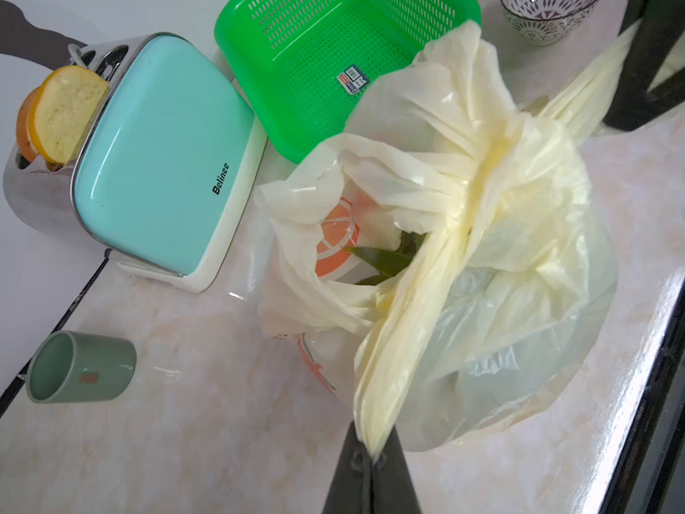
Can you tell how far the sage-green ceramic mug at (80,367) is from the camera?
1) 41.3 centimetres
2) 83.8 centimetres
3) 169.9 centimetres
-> 1)
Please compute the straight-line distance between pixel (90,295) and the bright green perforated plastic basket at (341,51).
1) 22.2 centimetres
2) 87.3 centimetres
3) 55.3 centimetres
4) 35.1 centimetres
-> 3)
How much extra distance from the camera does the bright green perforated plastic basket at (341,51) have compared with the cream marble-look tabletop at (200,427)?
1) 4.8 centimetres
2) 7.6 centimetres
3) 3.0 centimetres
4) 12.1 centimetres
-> 4)
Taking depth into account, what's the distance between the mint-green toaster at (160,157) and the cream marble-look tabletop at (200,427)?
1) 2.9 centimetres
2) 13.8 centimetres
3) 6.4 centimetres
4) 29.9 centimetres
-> 4)
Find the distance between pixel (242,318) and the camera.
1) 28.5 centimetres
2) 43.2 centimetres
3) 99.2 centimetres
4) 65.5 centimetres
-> 2)
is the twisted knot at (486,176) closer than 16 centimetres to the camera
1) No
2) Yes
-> 2)
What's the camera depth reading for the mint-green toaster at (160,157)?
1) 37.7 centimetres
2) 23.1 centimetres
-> 1)
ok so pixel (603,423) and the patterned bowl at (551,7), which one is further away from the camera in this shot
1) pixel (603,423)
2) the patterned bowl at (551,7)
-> 2)
